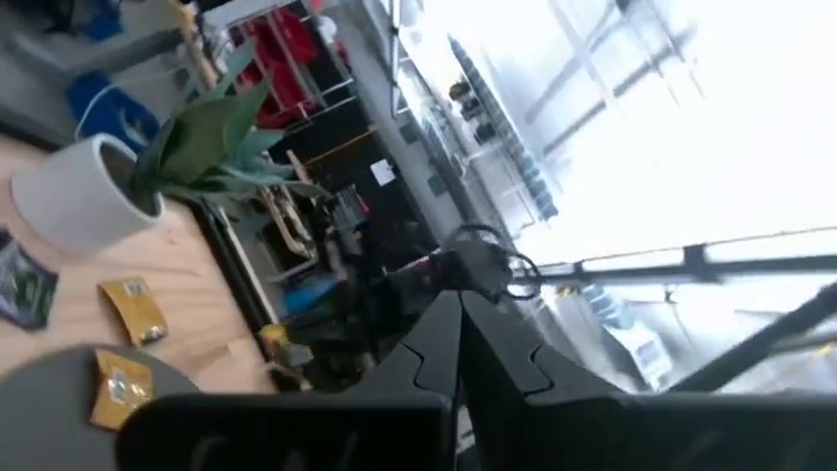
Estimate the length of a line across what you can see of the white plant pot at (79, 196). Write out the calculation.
True span ≈ 9.1 cm
Opposite edges: (64, 149), (109, 245)
Span in pixels = sqrt((109 - 64)^2 + (245 - 149)^2) = 106 px
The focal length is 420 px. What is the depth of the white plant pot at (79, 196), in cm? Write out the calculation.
Depth = focal length * true span / span in pixels = 420 * 9.1 / 106 = 36.1 cm
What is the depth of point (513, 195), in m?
4.81
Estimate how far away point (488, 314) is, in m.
0.09
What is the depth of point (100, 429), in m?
0.32
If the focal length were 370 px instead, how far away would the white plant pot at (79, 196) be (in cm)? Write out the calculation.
Depth = focal length * true span / span in pixels = 370 * 9.1 / 106 = 31.8 cm
